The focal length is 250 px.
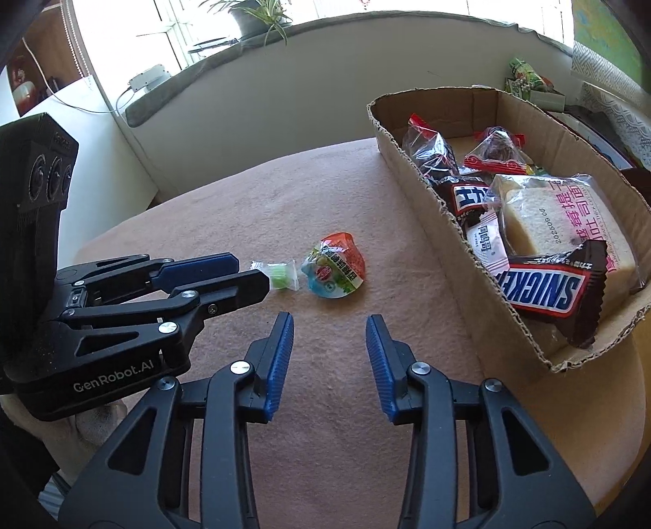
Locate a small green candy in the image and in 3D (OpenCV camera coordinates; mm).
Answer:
(281,277), at (-30, 13, 163)

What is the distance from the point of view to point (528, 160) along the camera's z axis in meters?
0.184

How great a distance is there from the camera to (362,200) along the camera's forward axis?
0.211 meters

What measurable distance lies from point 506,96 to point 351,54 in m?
0.452

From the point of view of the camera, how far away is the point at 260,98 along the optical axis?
541mm

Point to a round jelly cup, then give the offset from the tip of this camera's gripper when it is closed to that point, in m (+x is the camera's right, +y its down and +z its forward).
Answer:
[334, 270], offset (0.003, -0.028, 0.025)

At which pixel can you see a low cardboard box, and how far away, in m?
(447,227), 0.102 m

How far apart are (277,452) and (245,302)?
3.40 inches

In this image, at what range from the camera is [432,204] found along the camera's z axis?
115 millimetres

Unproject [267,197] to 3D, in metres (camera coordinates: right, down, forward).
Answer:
(-0.061, -0.061, 0.248)

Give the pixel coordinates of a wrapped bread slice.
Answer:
(561, 219)

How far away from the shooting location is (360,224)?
19.5cm

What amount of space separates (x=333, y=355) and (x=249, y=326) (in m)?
0.062

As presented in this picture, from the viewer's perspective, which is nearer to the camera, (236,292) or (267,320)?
(236,292)

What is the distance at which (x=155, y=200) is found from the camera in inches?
28.47

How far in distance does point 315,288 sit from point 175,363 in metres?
0.098

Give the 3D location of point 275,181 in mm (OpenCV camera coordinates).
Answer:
(-56, -83, 261)

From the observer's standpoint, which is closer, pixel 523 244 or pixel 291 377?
pixel 523 244

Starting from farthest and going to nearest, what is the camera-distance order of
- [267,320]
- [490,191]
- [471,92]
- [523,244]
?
[471,92]
[267,320]
[490,191]
[523,244]

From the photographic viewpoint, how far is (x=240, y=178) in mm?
295

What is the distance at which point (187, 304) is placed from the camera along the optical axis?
0.302 feet
